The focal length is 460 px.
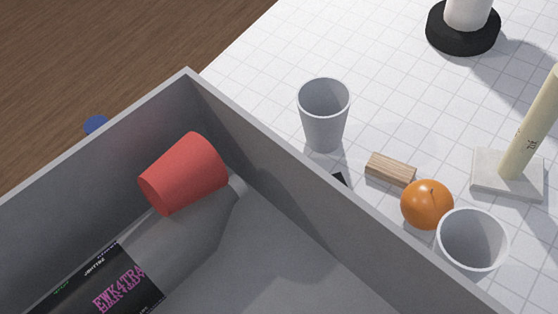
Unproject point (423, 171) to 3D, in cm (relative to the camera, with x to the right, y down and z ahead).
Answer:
(19.8, 2.0, 63.1)

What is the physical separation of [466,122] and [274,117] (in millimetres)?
282

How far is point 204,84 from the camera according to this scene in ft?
1.719

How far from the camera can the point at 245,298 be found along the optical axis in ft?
1.808

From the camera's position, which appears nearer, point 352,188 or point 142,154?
point 142,154

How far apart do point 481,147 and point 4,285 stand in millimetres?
611

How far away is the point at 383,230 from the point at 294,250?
0.619 feet

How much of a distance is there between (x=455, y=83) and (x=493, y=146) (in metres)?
0.125

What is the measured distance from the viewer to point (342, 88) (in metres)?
0.615

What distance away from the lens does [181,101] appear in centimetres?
55.8

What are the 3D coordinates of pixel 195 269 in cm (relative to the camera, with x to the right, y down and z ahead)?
(-9.7, 13.1, 54.0)

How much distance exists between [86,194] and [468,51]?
1.944 ft

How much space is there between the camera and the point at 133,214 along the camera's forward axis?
61.4 centimetres

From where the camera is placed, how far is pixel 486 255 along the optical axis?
0.496 meters

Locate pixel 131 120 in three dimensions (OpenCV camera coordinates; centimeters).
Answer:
(-16.3, -4.1, 51.6)

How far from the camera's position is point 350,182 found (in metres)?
0.632

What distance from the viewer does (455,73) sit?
0.726 m

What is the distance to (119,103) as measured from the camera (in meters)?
1.803

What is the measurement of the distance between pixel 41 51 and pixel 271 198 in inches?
71.18
